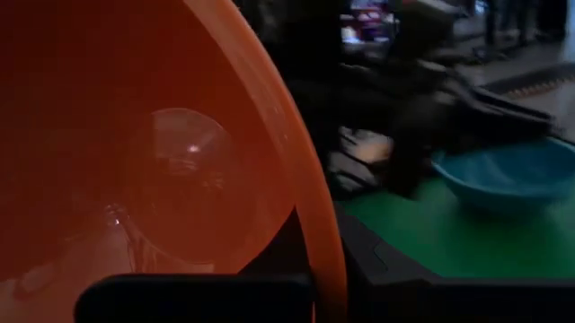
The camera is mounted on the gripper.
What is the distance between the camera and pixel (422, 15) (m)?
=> 0.211
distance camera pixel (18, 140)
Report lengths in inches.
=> 5.2
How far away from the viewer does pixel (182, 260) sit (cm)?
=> 14.3
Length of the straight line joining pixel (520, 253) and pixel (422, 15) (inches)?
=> 10.8
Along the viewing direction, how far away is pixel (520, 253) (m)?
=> 0.311
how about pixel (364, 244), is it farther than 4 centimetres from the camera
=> yep
